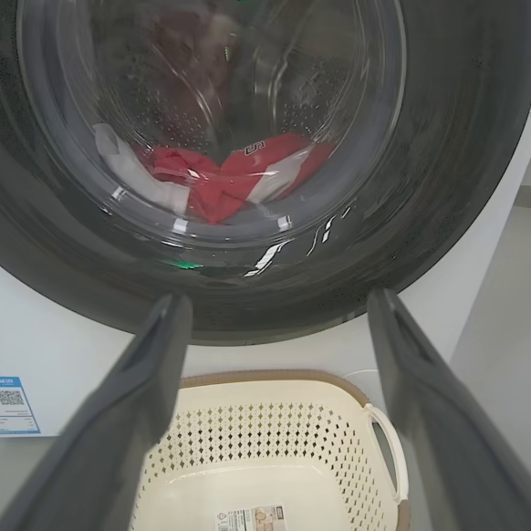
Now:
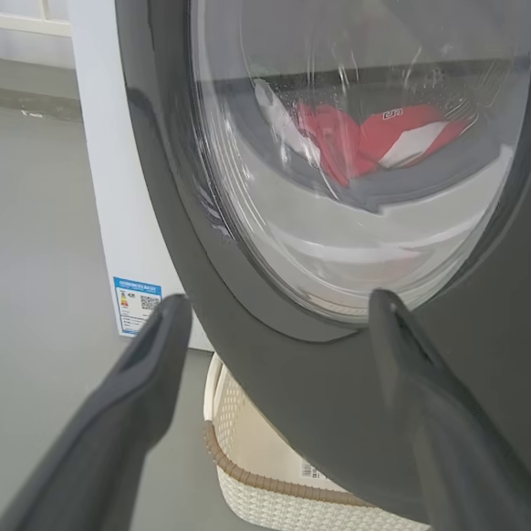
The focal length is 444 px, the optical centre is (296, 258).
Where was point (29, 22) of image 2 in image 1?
out of view
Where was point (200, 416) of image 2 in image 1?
hidden
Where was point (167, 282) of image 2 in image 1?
[24, 368]
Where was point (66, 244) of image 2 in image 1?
out of view
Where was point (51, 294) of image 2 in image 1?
out of view
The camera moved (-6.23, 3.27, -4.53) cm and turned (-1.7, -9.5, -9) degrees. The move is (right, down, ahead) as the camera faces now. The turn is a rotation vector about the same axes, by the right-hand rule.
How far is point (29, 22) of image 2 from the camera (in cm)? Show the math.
In image 1: out of view, so can't triangulate
Estimated depth ≈ 100.3 cm
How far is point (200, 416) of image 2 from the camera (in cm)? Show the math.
In image 1: hidden, so can't triangulate
Estimated depth ≈ 57.2 cm
